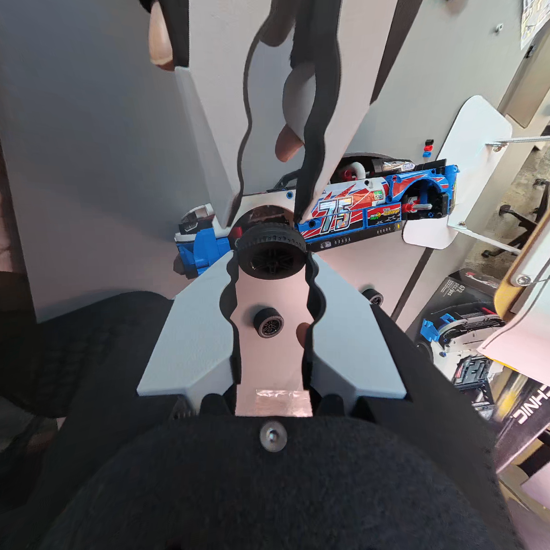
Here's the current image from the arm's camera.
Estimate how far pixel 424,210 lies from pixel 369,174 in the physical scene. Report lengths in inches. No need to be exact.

about 3 inches

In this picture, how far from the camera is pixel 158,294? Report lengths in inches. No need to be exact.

about 11 inches

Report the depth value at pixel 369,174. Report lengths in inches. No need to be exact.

about 8 inches

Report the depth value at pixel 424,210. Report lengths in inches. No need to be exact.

about 9 inches

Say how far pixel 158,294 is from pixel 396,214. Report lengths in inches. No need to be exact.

about 10 inches

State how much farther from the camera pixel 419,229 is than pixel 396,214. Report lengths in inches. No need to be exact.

about 9 inches

